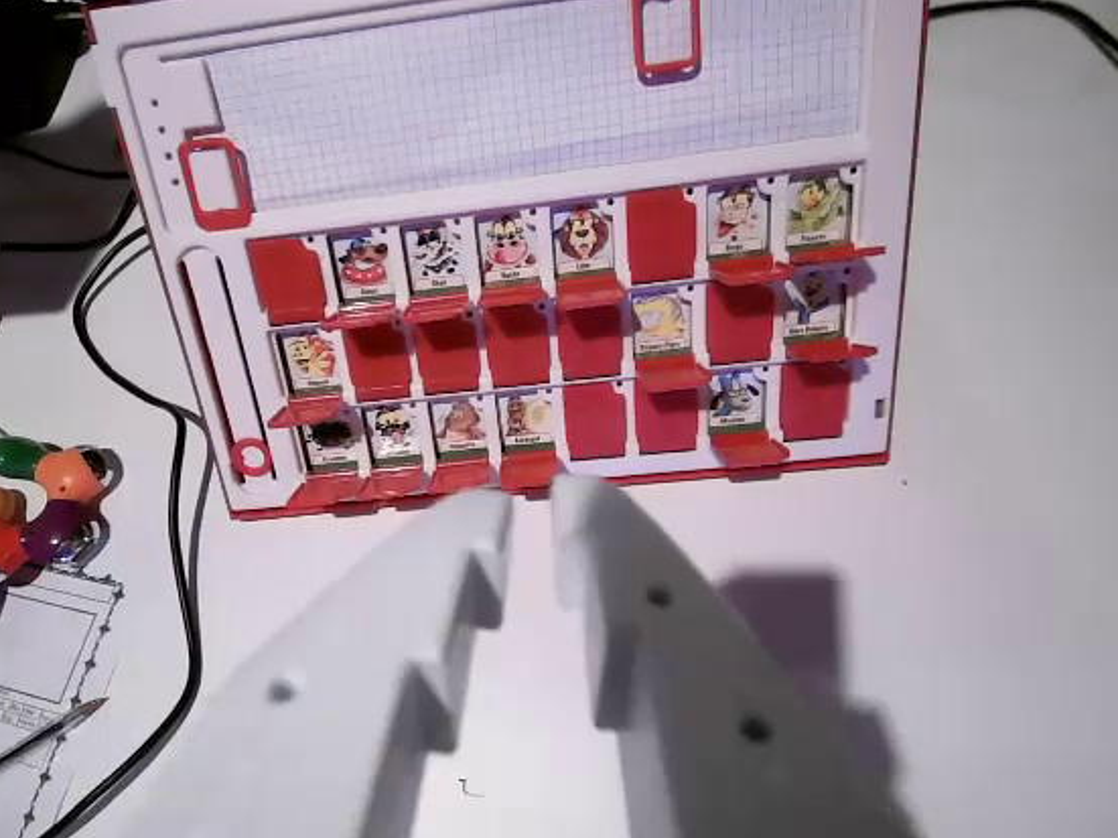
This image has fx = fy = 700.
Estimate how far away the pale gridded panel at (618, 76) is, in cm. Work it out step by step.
Physical size ≈ 24.3 cm
Edge pixels: (228, 130), (862, 44)
Apparent size = √((862 - 228)² + (130 - 44)²) = 640 px
Depth = focal length × physical size / apparent size = 700 × 24.3 / 640 = 26.6 cm
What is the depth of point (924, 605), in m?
0.296
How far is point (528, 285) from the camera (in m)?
0.301
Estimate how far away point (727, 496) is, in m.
0.326
